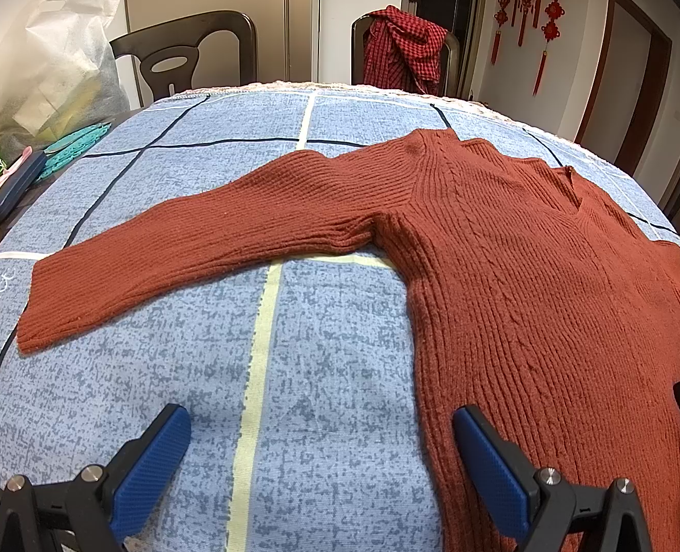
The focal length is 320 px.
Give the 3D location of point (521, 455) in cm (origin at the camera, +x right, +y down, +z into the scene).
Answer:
(5.6, 5.1, 7.3)

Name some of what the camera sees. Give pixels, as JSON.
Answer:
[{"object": "white bag", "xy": [56, 65]}]

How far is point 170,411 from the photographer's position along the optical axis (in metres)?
0.090

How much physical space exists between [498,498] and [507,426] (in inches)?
1.61

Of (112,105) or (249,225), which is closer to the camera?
(249,225)

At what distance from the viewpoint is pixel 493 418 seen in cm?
10.4

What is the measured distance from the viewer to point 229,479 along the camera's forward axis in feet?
0.277

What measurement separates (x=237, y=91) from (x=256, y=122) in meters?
0.161

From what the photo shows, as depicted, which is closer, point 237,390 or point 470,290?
point 237,390

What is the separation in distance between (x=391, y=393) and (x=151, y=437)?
86 millimetres

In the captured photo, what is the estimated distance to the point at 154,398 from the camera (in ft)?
0.334

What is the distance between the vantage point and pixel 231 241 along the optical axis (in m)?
0.157

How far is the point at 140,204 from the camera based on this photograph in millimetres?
191

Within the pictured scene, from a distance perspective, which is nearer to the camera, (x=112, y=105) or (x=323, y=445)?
(x=323, y=445)

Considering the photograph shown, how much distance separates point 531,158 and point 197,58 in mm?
677

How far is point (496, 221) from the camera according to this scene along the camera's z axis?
0.196m

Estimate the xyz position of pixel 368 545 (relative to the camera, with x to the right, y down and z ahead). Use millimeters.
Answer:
(11, 84, 73)

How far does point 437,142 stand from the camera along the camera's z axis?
0.892 feet
